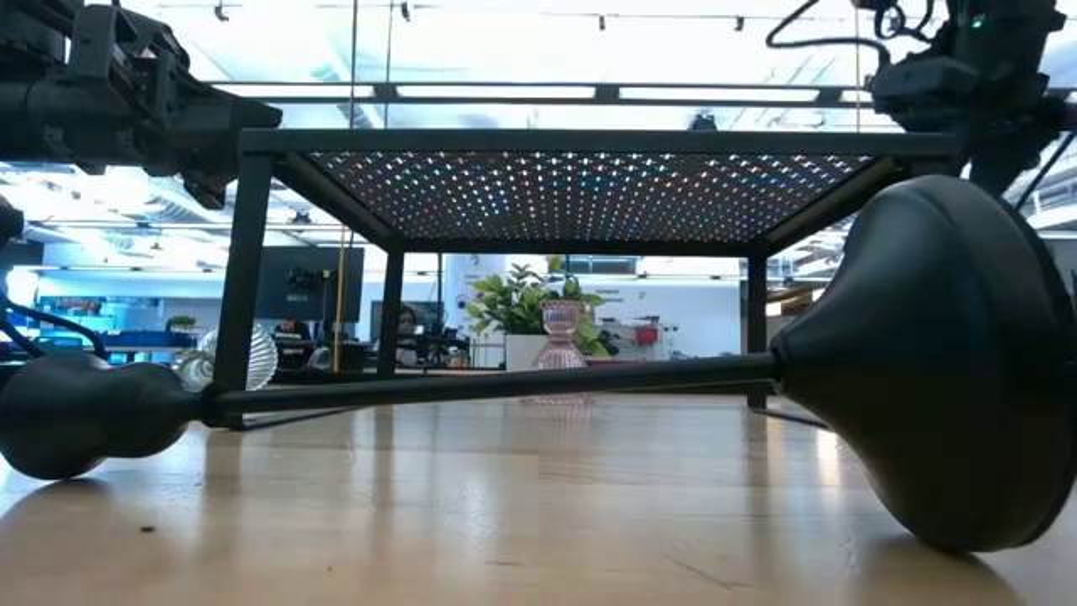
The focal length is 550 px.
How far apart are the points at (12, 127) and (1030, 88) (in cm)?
71.4
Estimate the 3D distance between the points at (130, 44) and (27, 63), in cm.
9.8
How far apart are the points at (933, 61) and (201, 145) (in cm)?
53.8
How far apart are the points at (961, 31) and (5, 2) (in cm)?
67.8
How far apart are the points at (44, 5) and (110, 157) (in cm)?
11.5
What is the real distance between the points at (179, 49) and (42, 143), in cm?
12.2
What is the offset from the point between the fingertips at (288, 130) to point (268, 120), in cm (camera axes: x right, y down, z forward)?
-0.3, 0.1, -2.6
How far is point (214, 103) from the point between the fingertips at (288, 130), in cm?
5.2
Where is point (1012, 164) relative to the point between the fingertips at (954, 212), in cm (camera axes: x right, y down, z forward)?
3.9, -3.7, -0.8
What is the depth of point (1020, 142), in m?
0.427
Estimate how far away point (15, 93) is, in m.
0.364
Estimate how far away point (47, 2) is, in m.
0.389
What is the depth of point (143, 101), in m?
0.358
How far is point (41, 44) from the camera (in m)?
0.383
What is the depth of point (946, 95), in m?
0.363
